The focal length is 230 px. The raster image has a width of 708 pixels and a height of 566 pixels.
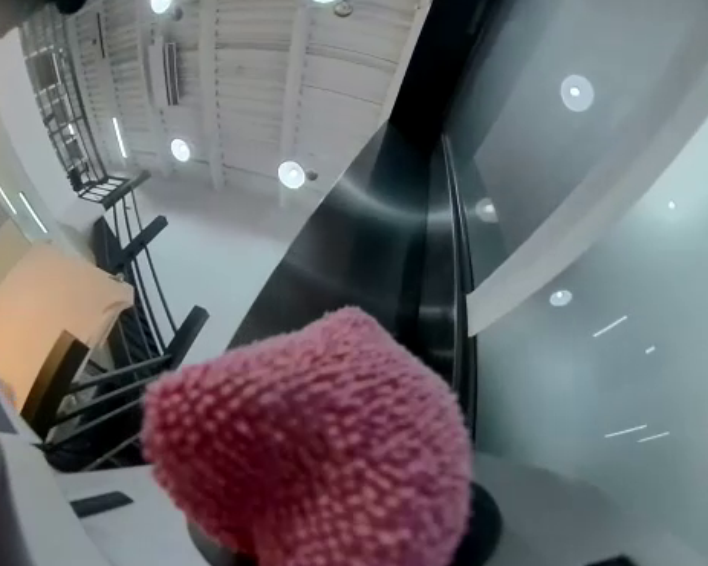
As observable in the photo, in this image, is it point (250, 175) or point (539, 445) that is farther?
point (250, 175)

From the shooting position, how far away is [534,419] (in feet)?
0.329

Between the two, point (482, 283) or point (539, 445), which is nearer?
point (539, 445)

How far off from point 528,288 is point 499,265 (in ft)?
0.183

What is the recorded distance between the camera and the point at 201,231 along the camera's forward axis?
13.646ft

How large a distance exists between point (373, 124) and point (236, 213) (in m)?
3.244

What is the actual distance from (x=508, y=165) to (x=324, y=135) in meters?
4.850

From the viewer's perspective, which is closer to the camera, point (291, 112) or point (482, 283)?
point (482, 283)

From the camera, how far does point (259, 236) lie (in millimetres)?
4409

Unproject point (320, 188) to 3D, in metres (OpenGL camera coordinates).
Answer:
(-0.747, 2.126, -5.065)

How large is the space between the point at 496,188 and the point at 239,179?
6.166m

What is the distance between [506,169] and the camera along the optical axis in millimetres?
247

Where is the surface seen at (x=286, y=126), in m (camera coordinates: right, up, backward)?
(-1.321, 3.169, -4.164)

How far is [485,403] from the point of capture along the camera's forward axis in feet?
0.479

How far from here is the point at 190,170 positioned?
5028 mm

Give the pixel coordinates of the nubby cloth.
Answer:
[323,474]

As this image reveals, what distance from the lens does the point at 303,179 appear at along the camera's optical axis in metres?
4.886

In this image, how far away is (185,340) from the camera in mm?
2266
